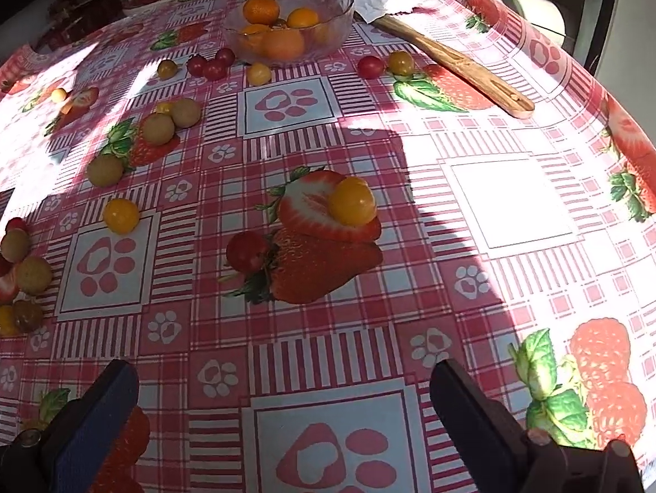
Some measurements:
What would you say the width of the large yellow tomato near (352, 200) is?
The physical width of the large yellow tomato near (352, 200) comes out to 2.3 centimeters.
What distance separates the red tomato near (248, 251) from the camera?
In camera coordinates, the red tomato near (248, 251) has a depth of 16.3 centimeters.
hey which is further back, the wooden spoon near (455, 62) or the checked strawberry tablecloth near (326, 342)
Comparing how far the wooden spoon near (455, 62) and the checked strawberry tablecloth near (326, 342) are from the camera, the farther is the wooden spoon.
